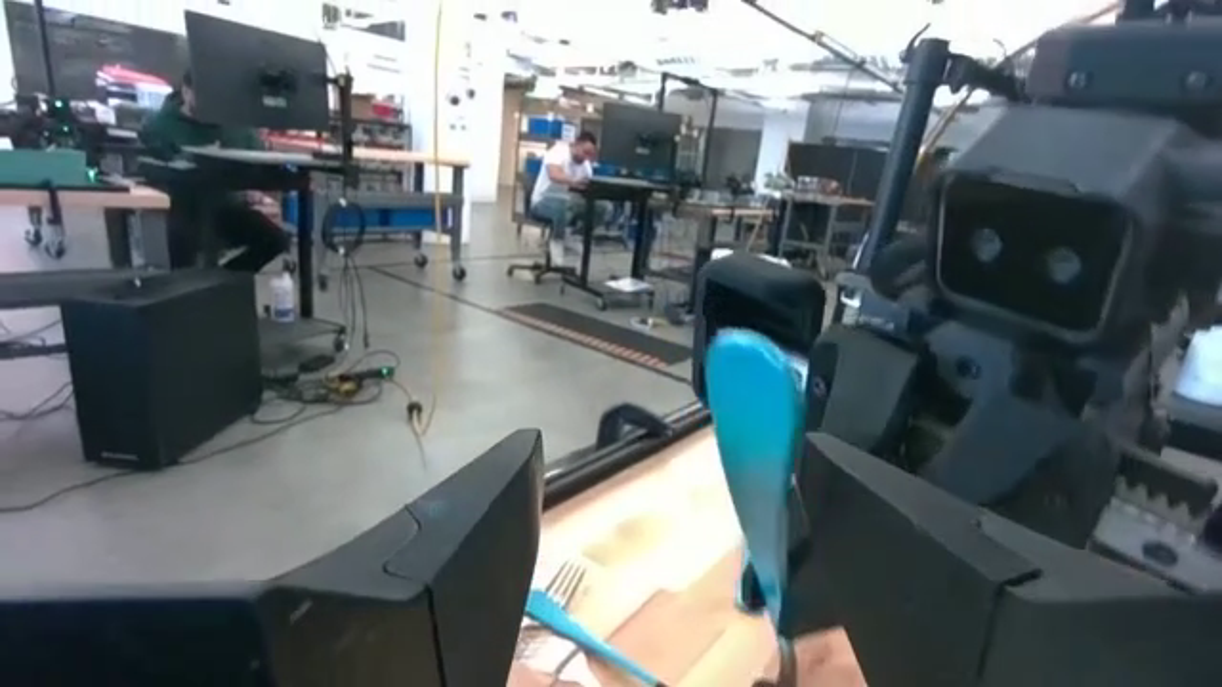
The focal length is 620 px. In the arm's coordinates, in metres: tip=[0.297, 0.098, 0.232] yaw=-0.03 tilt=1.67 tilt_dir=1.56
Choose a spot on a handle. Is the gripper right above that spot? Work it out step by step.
Handle: pixel (751, 439)
Spot straight below the gripper: (673, 457)
Error right in the picture ≈ 0.011 m
Error up in the picture ≈ -0.005 m (as if seen from straight overhead; perspective puts the point's pixel above the landing spot)
Picture right, in the arm's axes = (cos(yaw), sin(yaw)) = (cos(-0.03), sin(-0.03)) = (1.000, -0.030)
Picture up, in the arm's axes = (-sin(yaw), cos(yaw)) = (0.030, 1.000)
Move = error right × picture right + error up × picture up = 0.011 × (1.000, -0.030) + (-0.005) × (0.030, 1.000) = (0.011, -0.005) m
Goal = tip + move = (0.297, 0.098) + (0.011, -0.005) = (0.308, 0.093) m
Length of the move = √(0.011² + (-0.005)²) = 0.012 m
Lined up (within 0.02 m)? 0.012 < 0.02, so yes
